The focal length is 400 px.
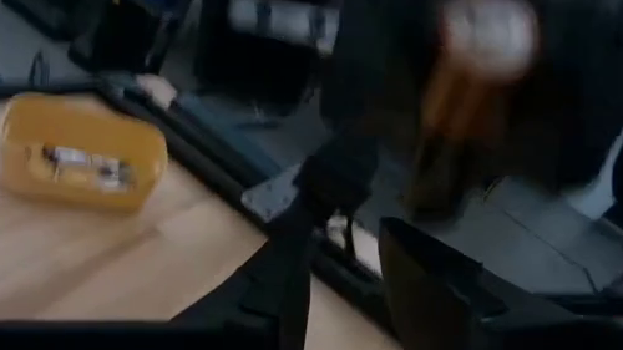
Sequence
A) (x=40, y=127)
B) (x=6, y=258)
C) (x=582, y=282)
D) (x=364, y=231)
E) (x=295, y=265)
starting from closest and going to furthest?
(x=295, y=265) < (x=6, y=258) < (x=40, y=127) < (x=364, y=231) < (x=582, y=282)

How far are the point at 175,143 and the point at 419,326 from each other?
54.6 centimetres

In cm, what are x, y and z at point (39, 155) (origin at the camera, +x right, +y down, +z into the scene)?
(-29.3, -2.1, 42.7)

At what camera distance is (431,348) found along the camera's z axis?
7.4 centimetres

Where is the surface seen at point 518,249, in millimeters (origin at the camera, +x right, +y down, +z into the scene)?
(1808, 651, 3537)

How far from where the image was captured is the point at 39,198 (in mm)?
391

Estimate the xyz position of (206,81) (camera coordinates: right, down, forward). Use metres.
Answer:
(-0.039, -0.035, 0.147)

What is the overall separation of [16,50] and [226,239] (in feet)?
7.641

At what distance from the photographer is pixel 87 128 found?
45.2cm

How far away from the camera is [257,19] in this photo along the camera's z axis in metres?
0.142

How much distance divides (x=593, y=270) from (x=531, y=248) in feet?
2.512

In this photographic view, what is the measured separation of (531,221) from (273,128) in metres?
2.968

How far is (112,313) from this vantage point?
33.9cm

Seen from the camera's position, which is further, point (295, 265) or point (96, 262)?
point (96, 262)

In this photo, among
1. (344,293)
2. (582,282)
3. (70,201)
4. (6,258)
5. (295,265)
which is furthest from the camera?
(582,282)

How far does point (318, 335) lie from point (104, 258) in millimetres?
232

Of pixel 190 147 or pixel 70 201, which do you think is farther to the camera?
pixel 190 147

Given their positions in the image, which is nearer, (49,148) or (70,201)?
(70,201)

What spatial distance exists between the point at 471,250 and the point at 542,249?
1.333 metres

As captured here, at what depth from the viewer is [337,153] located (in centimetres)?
47.0

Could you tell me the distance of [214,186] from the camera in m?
0.548

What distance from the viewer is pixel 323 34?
0.453ft

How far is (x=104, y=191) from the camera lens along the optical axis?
398 mm
